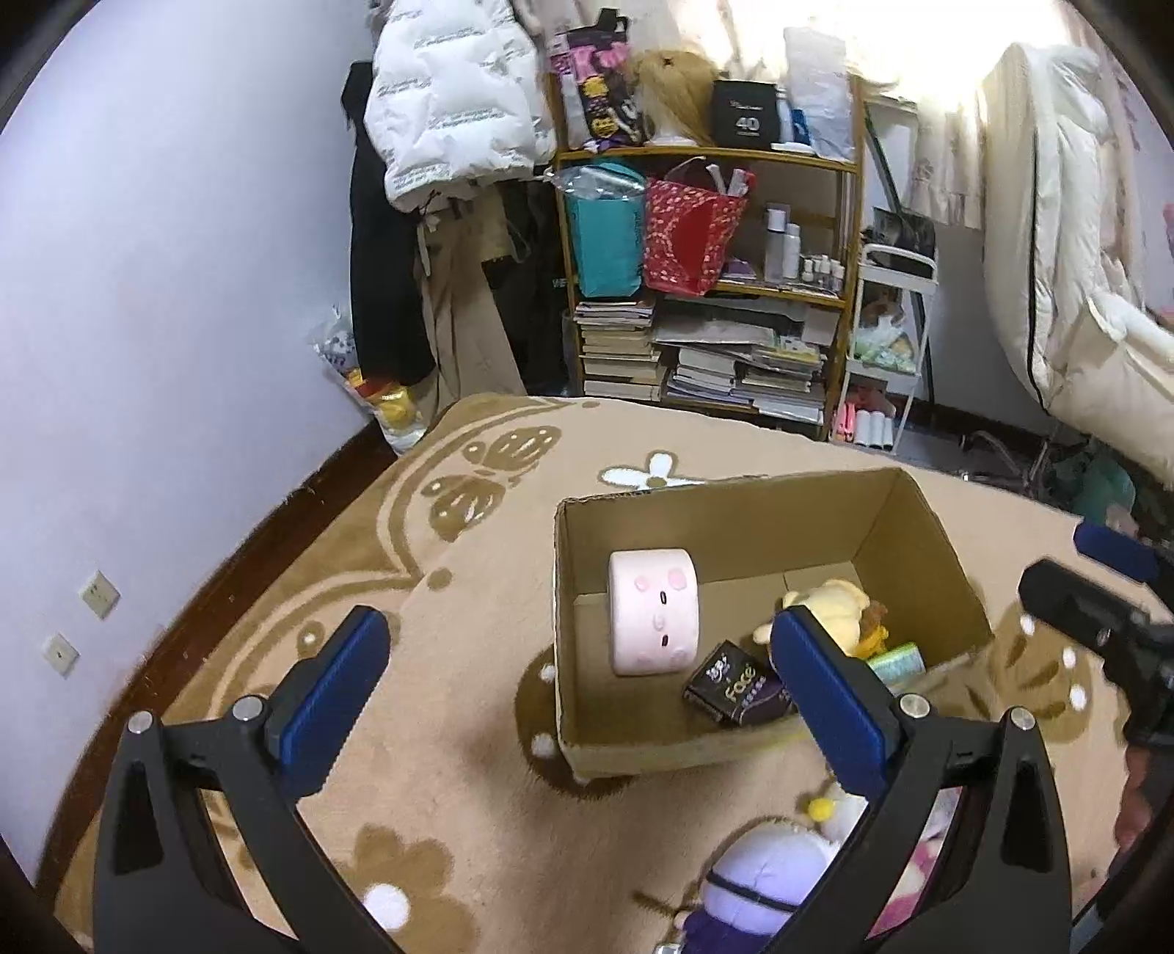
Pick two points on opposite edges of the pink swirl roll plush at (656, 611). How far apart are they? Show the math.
Actual size ~ 5.2 cm
Endpoints: (611, 614), (699, 610)
Apparent size = sqrt((699 - 611)**2 + (614 - 610)**2) = 88 px
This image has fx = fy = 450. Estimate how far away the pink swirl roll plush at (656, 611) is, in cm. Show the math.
Depth = focal length * actual size / apparent size = 450 * 5.2 / 88 = 26.6 cm
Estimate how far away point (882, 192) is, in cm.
82.3
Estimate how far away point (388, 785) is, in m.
0.236
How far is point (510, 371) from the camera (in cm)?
115.4
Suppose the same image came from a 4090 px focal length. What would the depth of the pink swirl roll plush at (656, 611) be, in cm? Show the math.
Depth = focal length * actual size / apparent size = 4090 * 5.2 / 88 = 241.7 cm
